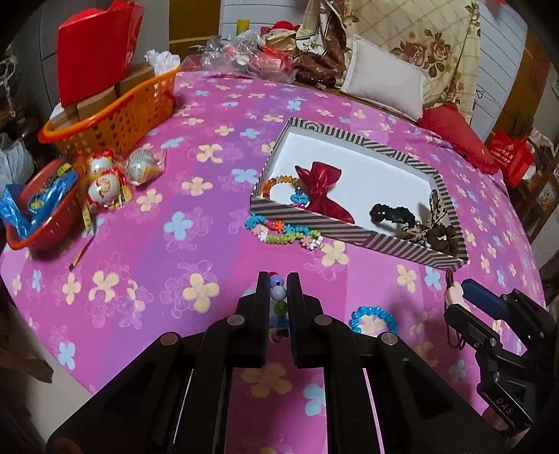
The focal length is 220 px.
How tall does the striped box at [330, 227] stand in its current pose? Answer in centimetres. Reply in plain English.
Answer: The striped box at [330, 227] stands 3.0 centimeters high.
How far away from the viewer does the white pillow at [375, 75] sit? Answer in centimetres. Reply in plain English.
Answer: The distance between the lens and the white pillow at [375, 75] is 70.4 centimeters.
